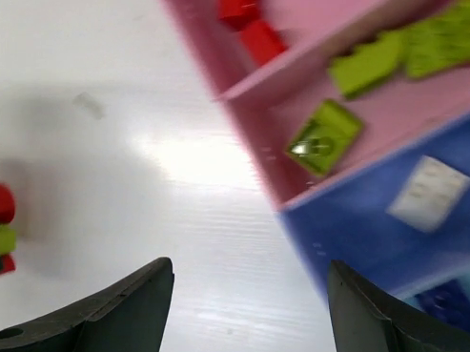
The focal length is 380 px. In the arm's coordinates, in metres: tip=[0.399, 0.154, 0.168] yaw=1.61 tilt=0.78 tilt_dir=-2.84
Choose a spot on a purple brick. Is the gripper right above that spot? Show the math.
Purple brick: pixel (453, 302)
Going straight down, the gripper lands at: (285, 235)
Error right in the image ≈ 0.109 m
Error up in the image ≈ -0.054 m
Image right, in the arm's axes = (cos(yaw), sin(yaw)) = (cos(1.61), sin(1.61)) = (-0.039, 0.999)
Image up, in the arm's axes = (-sin(yaw), cos(yaw)) = (-0.999, -0.039)
Move = error right × image right + error up × image up = 0.109 × (-0.039, 0.999) + (-0.054) × (-0.999, -0.039) = (0.050, 0.111) m
New position = tip + move = (0.399, 0.154) + (0.050, 0.111) = (0.449, 0.265) m
Distance to move = √(0.050² + 0.111²) = 0.122 m
Lined up (within 0.02 m)? 0.122 ≥ 0.02, so no
